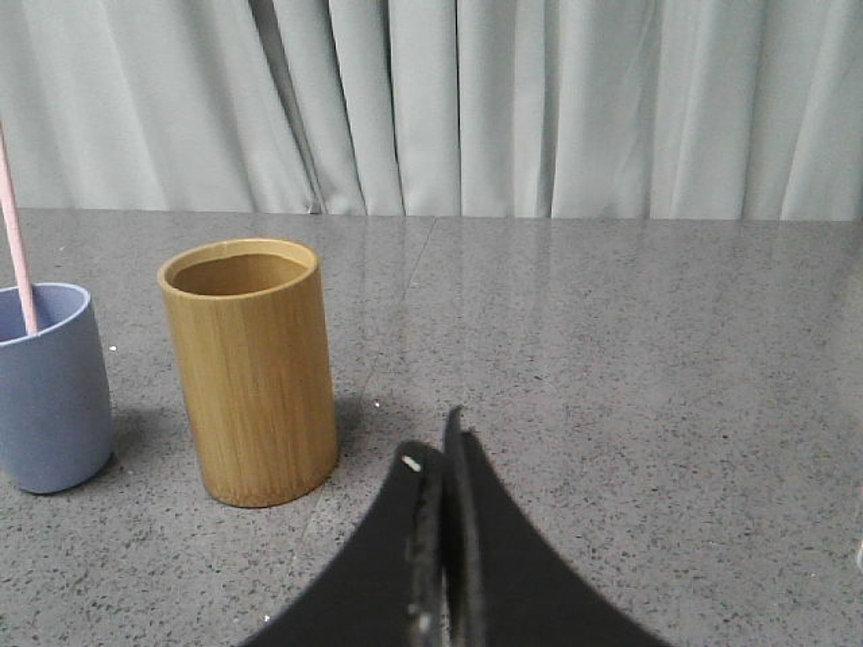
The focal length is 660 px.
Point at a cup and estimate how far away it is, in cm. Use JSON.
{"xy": [244, 299], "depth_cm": 31.6}
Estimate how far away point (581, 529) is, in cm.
34.9
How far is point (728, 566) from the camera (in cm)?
32.4
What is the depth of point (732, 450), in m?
0.401
